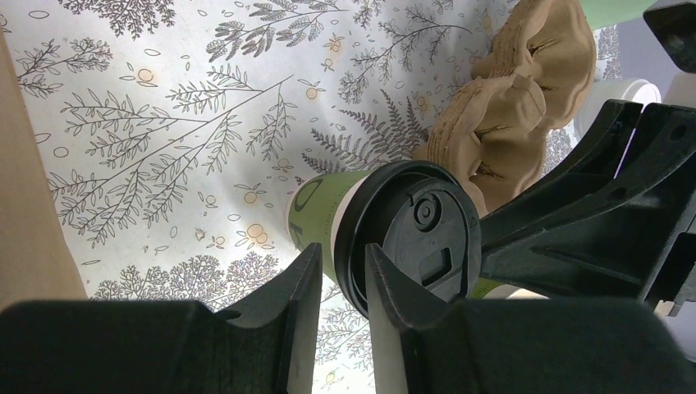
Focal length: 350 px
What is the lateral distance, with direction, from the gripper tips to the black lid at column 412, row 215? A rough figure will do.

right 3 cm

